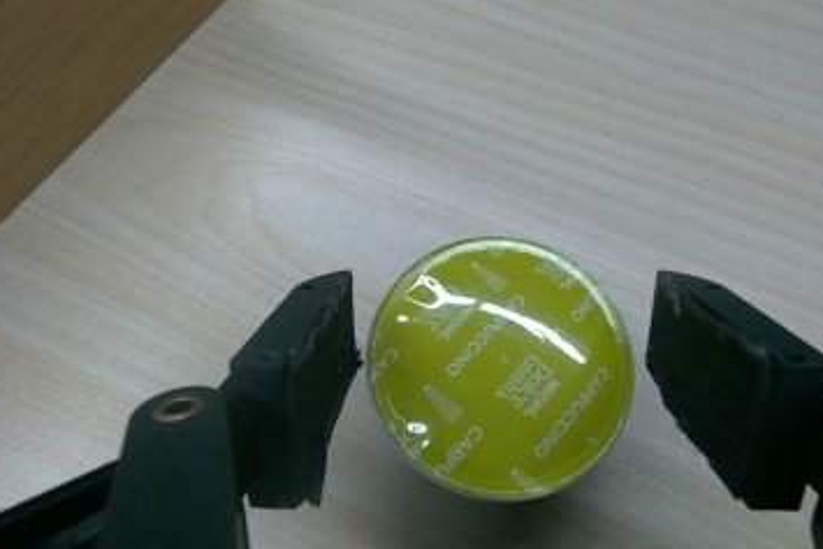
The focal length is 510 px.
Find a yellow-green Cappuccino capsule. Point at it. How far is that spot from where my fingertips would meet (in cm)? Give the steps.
Where the fingertips would meet: at (498, 300), depth ≈ 11.2 cm
Yellow-green Cappuccino capsule: at (501, 355), depth ≈ 8.1 cm
Ahead = object depth − fingertip depth = 8.1 − 11.2 = -3.1 cm
Right of the fingertips ≈ -0.2 cm
Down from the fingertips ≈ 0.7 cm
Distance = √(ahead² + right² + down²) = √((-3.1)² + (-0.2)² + 0.7²) = 3.2 cm
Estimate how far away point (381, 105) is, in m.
0.173
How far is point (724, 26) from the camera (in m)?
0.198
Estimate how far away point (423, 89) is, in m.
0.177
